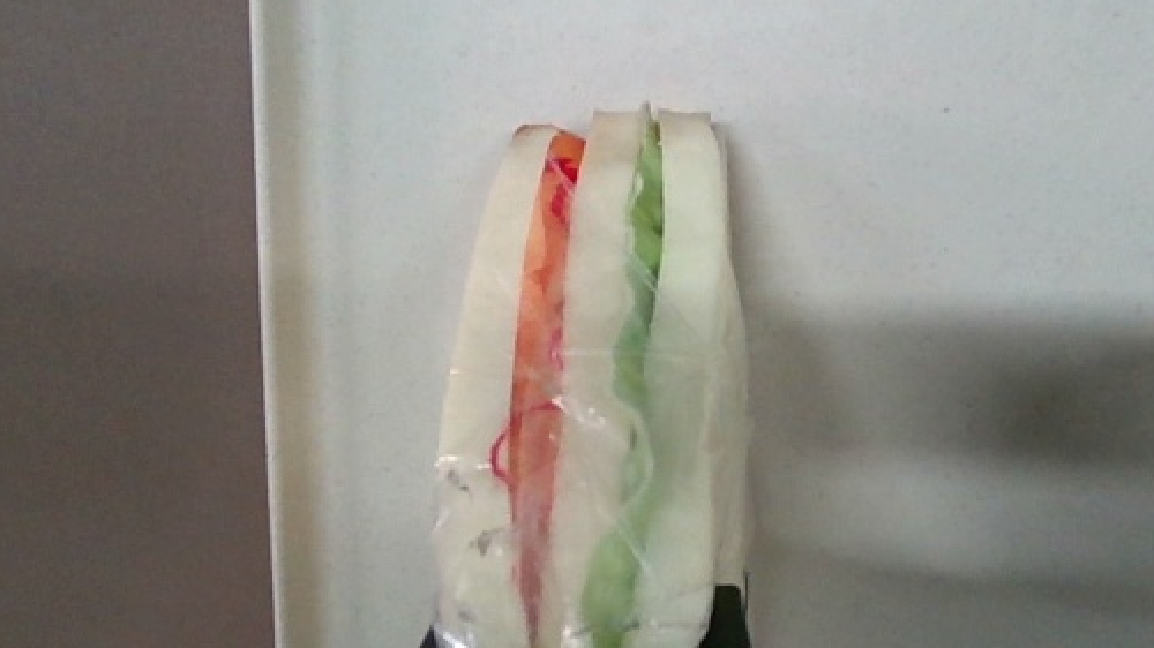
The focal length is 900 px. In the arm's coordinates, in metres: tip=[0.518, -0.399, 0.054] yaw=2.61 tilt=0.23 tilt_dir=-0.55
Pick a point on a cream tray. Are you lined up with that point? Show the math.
Cream tray: pixel (1012, 81)
Going straight down, the gripper lands at: (584, 590)
Gap right in the picture ≈ 0.076 m
Gap up in the picture ≈ 0.093 m
Picture right, in the arm's axes = (cos(yaw), sin(yaw)) = (cos(2.61), sin(2.61)) = (-0.862, 0.507)
Picture up, in the arm's axes = (-sin(yaw), cos(yaw)) = (-0.507, -0.862)
Move = gap right · picture right + gap up · picture up = 0.076 · (-0.862, 0.507) + 0.093 · (-0.507, -0.862) = (-0.113, -0.042) m
Goal = tip + move = (0.518, -0.399) + (-0.113, -0.042) = (0.405, -0.441) m
Distance to move = √((-0.113)² + (-0.042)²) = 0.121 m
Lined up (within 0.02 m)? 0.121 ≥ 0.02, so no
